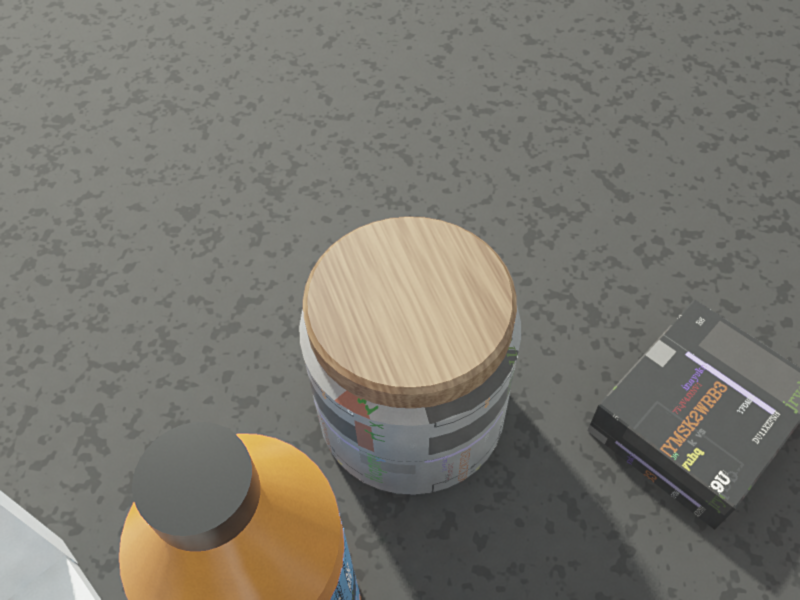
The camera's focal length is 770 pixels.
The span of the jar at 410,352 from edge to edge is 8.3 cm.
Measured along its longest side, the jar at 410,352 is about 12.2 cm.
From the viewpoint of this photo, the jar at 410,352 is 28.2 cm away.
